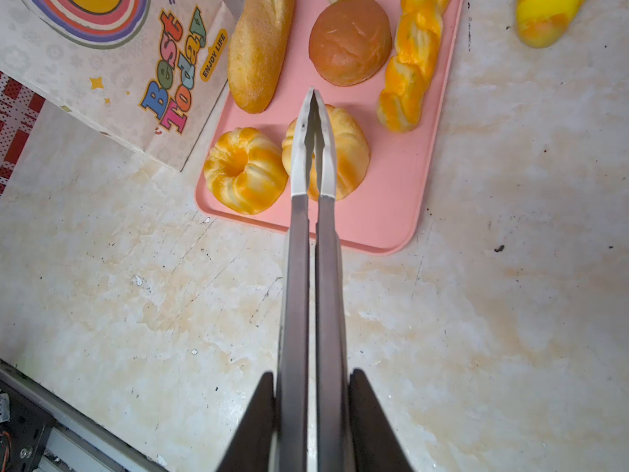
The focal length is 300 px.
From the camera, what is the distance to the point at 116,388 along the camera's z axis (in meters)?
0.358

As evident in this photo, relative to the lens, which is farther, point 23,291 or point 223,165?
point 23,291

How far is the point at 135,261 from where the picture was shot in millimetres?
396

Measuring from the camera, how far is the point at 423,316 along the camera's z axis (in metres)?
0.267

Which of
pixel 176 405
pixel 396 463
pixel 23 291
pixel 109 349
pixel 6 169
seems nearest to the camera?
pixel 396 463

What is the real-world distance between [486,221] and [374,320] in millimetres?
128

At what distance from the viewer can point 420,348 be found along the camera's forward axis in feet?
0.861

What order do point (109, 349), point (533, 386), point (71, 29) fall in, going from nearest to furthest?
1. point (533, 386)
2. point (71, 29)
3. point (109, 349)

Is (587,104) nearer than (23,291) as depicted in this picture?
Yes

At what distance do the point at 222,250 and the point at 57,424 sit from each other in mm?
295

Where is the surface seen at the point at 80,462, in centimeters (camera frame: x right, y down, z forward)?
(-26.7, 24.0, 34.9)

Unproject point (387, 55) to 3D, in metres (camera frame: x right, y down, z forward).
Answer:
(0.080, -0.187, 0.324)

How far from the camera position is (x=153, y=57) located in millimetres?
324

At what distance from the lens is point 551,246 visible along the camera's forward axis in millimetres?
247

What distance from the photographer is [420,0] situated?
0.305 meters

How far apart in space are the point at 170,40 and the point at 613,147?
0.442 m

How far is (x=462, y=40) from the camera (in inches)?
12.37

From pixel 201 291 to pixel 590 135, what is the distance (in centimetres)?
40.0

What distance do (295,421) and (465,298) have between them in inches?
8.70

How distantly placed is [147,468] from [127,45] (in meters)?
0.411

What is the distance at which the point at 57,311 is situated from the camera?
425 mm

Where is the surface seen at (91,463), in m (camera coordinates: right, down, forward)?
(-0.251, 0.237, 0.344)
